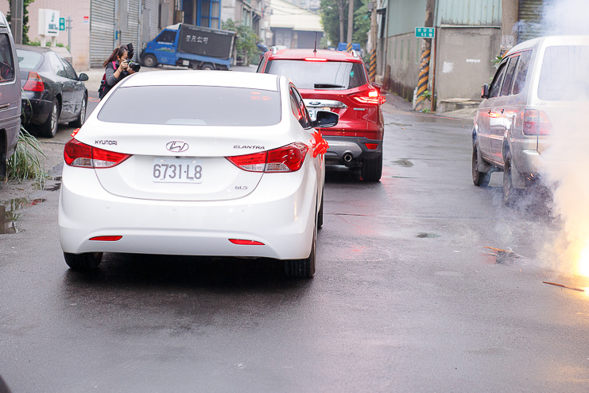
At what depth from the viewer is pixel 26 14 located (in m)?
26.6

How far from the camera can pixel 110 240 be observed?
621 cm

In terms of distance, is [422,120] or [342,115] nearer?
[342,115]

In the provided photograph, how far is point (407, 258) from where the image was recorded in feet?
25.8

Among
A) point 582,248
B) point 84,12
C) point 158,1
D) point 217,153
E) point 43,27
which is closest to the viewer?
point 217,153

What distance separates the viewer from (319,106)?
12.0 m

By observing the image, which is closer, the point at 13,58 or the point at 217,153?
the point at 217,153

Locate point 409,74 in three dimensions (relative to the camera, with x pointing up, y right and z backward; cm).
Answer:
(527, 498, -3911)

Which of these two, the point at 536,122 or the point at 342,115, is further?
the point at 342,115

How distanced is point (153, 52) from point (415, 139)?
91.2ft

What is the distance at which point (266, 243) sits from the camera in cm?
616

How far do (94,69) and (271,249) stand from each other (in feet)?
105

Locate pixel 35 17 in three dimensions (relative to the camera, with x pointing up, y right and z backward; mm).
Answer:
(6932, -10015, -35165)

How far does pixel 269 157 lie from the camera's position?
20.3 ft

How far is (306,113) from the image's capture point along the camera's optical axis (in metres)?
8.26

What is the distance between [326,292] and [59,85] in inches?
429

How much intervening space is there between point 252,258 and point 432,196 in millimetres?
5117

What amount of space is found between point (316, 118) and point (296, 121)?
1328mm

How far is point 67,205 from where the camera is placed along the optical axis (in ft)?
20.5

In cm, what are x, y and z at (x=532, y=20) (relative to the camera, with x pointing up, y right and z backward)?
(533, 720, -2734)

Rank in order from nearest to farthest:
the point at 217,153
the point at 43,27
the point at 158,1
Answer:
the point at 217,153, the point at 43,27, the point at 158,1

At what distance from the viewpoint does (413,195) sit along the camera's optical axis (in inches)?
465

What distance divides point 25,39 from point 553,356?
2254 cm
